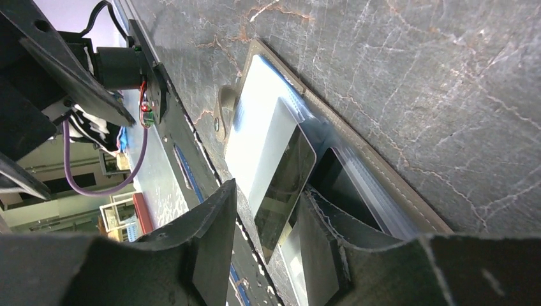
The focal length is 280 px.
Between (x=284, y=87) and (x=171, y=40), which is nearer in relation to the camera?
(x=284, y=87)

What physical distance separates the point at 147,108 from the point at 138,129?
0.20m

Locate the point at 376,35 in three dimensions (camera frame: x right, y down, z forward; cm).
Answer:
(4.2, -4.7, 10.8)

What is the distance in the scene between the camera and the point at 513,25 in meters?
0.07

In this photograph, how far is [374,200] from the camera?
4.48 inches

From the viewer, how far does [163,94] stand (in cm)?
37.0

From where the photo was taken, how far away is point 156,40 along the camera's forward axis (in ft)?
1.23

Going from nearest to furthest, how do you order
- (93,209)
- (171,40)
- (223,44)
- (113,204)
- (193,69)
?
(223,44) → (193,69) → (171,40) → (113,204) → (93,209)

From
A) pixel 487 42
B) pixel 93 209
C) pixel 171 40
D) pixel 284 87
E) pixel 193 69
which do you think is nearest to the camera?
pixel 487 42

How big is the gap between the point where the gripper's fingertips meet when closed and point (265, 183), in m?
0.02

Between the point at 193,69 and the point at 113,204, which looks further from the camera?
the point at 113,204

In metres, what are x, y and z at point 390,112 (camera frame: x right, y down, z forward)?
(0.048, -0.016, 0.109)

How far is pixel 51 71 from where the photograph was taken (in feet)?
0.60

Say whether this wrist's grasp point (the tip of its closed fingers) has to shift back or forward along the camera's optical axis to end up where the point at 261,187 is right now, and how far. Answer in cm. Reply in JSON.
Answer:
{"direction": "forward", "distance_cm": 2.1}

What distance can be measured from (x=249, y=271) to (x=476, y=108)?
0.721 feet

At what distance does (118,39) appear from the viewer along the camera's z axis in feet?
1.86

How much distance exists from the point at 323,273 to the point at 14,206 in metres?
6.56

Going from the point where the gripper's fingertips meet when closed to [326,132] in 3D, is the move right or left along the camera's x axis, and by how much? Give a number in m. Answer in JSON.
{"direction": "right", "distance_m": 0.028}

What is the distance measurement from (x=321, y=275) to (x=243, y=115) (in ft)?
0.42

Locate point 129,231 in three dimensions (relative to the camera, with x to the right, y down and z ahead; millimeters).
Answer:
(-1702, 939, 3335)

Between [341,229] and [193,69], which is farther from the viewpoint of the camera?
[193,69]

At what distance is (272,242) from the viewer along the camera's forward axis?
0.531ft

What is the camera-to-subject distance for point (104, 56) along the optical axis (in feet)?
1.25

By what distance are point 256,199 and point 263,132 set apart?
44mm

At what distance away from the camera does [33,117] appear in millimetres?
194

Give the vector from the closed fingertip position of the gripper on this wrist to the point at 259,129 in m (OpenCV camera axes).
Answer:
(-0.004, -0.032, 0.019)

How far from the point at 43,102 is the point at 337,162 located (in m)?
0.22
